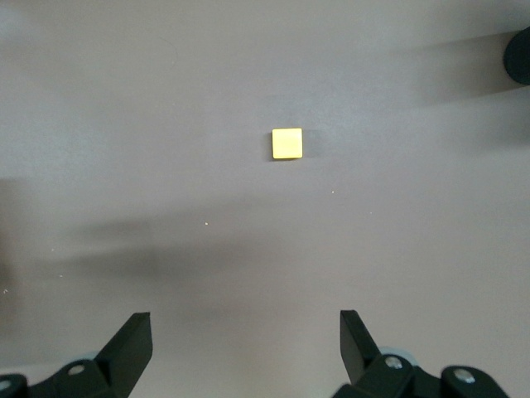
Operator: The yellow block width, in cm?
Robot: 4.9cm
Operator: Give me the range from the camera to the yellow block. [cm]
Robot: 54.5cm
